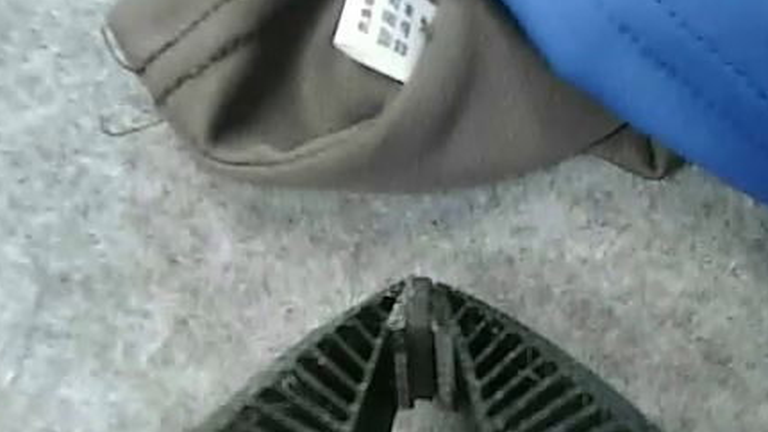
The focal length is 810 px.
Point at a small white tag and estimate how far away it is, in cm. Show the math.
Pixel: (384, 24)
Opposite edges: (344, 2), (426, 43)
Size in the image = √((426 − 344)² + (43 − 2)²) = 92 px
Physical size ≈ 1.4 cm
Distance = focal length × physical size ÷ size in the image = 810 × 1.4 ÷ 92 = 12.3 cm
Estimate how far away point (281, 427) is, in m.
0.10
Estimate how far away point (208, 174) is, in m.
0.14
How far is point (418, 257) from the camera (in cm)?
14.2
